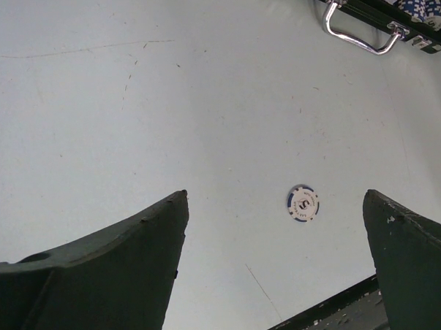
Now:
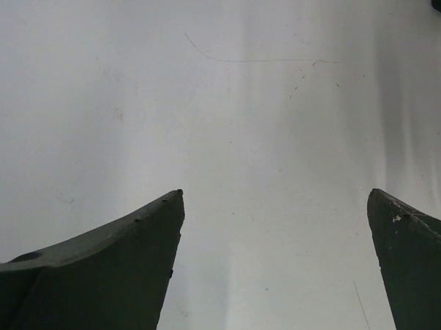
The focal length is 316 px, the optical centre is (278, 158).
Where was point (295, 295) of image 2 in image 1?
[188, 299]
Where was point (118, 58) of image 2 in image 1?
out of view
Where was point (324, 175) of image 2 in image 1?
[187, 166]
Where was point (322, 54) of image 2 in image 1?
[152, 33]
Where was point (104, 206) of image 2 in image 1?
out of view
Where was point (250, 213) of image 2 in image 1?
hidden
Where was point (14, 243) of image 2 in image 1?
out of view
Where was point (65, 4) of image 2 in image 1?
out of view
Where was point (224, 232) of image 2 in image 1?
hidden
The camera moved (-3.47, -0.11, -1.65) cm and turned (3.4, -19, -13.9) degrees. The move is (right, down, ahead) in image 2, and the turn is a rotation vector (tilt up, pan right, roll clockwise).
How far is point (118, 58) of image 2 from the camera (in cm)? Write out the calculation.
Same point in image 1: out of view, so can't triangulate
Estimated depth ≈ 31.0 cm
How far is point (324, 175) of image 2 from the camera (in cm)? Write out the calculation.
Same point in image 1: (187, 166)
Lens distortion: small
Corrected for the turn = (187, 166) rotated by (-3.4, 19, 13.9) degrees = (292, 175)
Parallax in x = 292 − 324 = -32 px
Pixels from centre = 292 − 278 = 14 px
Depth = (focal length × move right − pixels from centre × move ahead) / parallax = (316 × (-3.47) − 14 × (-1.65)) / (-32) = (-1096.52 − (-23.1)) / (-32) = -1073.42 / (-32) = 33.5 cm
